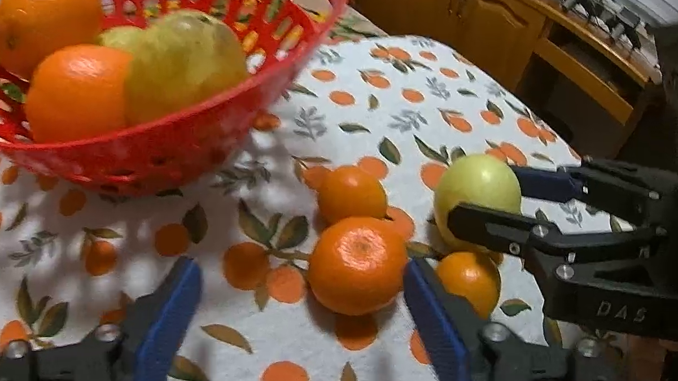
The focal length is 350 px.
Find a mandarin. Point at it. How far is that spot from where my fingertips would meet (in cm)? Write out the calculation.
Where the fingertips would meet: at (304, 262), depth ≈ 13.1 cm
Mandarin: at (357, 266), depth ≈ 13.6 cm
Forward = object depth − fingertip depth = 13.6 − 13.1 = 0.5 cm
Right of the fingertips ≈ 2.2 cm
Down from the fingertips ≈ 0.4 cm
Total distance = √(forward² + right² + down²) = √(0.5² + 2.2² + 0.4²) = 2.3 cm
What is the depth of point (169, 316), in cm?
8.2
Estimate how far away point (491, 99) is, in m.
0.30
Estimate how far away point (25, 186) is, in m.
0.18
